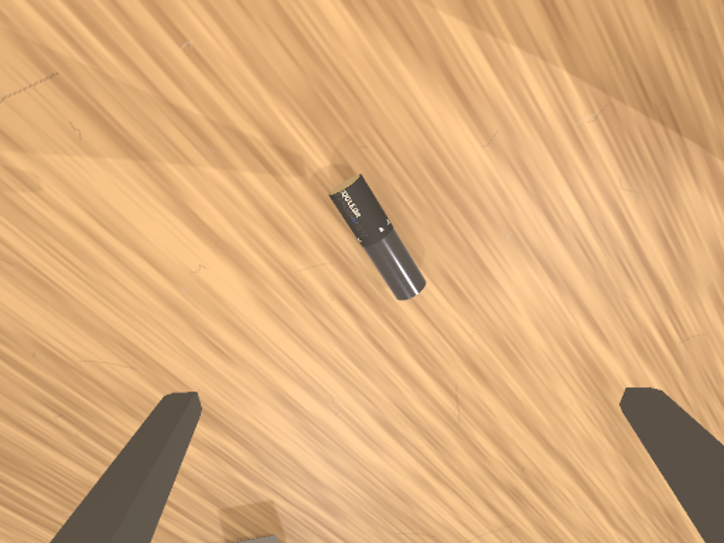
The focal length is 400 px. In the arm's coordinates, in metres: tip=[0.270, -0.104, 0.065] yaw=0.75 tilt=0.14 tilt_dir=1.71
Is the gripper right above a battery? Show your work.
Battery: at (378, 236)
Where the gripper would land: (369, 254)
Offset right in the picture ≈ 0.004 m
Offset up in the picture ≈ 0.010 m
Picture right, in the arm's axes = (cos(yaw), sin(yaw)) = (cos(0.75), sin(0.75)) = (0.732, 0.682)
Picture up, in the arm's axes = (-sin(yaw), cos(yaw)) = (-0.682, 0.732)
Move = offset right × picture right + offset up × picture up = 0.004 × (0.732, 0.682) + 0.010 × (-0.682, 0.732) = (-0.004, 0.010) m
Target = tip + move = (0.270, -0.104) + (-0.004, 0.010) = (0.266, -0.094) m
Distance to move = √((-0.004)² + 0.010²) = 0.011 m
Lined up (within 0.02 m)? 0.011 < 0.02, so yes
